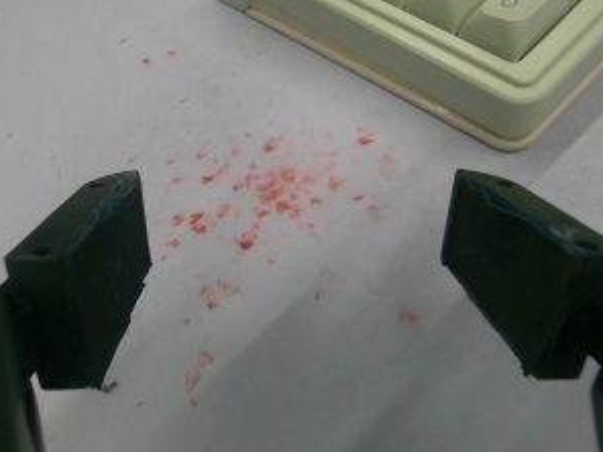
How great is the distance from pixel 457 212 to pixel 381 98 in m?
0.065

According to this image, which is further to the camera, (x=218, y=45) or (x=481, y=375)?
(x=218, y=45)

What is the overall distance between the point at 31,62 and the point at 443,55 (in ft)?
0.656

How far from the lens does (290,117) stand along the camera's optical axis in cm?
15.6

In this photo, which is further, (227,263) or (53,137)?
(53,137)

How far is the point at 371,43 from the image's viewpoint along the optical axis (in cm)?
13.9

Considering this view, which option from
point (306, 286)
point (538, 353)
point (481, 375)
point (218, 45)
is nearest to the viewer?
point (538, 353)

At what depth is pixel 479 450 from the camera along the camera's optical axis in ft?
0.326

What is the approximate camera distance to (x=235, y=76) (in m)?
0.172

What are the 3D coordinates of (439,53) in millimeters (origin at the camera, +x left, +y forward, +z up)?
(-38, 125, 48)

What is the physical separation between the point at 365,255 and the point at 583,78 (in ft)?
0.253

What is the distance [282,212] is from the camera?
0.457 ft

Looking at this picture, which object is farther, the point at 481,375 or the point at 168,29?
the point at 168,29

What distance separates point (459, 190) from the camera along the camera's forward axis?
97mm

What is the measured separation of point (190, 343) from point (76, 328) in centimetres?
5.7

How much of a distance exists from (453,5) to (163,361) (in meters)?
0.128

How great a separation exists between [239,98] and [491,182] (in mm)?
104

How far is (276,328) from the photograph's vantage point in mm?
123

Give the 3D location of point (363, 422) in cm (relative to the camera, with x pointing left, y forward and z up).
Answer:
(-1.5, 10.7, -4.7)

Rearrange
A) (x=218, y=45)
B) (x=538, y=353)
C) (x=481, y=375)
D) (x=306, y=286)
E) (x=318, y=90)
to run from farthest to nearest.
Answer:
(x=218, y=45) > (x=318, y=90) > (x=306, y=286) > (x=481, y=375) > (x=538, y=353)

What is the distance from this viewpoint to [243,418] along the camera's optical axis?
0.373 ft

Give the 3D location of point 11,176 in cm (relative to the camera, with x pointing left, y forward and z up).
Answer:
(12.3, 17.9, 2.1)

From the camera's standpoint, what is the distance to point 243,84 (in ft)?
0.555
